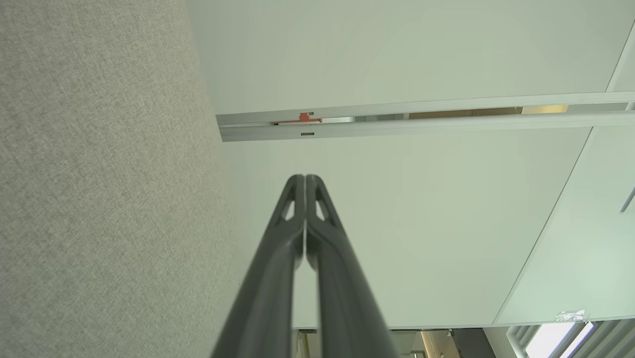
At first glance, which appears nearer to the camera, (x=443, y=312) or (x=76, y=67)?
(x=76, y=67)

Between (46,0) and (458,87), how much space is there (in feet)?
2.464

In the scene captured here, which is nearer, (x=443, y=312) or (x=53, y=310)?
(x=53, y=310)

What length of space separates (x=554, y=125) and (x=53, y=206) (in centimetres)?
100.1

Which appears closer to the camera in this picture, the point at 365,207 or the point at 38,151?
the point at 38,151

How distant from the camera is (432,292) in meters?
1.139

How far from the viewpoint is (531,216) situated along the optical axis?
93.5 centimetres

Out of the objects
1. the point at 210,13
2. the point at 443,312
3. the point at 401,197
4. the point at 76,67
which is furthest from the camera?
the point at 443,312

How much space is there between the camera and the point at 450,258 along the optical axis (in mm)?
1031

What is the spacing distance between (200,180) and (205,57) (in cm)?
44.0

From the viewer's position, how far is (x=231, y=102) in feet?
2.298

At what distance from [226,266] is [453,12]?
26.35 inches

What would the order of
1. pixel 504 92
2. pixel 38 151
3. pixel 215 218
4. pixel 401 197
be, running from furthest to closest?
pixel 401 197 > pixel 504 92 > pixel 215 218 > pixel 38 151

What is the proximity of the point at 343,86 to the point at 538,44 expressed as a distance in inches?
17.38

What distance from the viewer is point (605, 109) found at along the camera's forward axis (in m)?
0.747

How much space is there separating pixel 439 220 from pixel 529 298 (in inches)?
24.68

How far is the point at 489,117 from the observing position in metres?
0.751

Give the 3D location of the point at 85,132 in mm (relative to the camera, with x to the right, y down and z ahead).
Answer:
(-148, -30, 165)

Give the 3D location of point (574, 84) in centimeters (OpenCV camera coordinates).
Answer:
(62.3, -22.7, 69.2)

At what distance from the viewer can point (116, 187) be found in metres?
0.191

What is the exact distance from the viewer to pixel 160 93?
25.1 centimetres

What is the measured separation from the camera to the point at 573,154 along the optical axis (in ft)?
2.662

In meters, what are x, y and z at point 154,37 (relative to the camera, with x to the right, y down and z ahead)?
(-0.151, -0.132, 0.244)
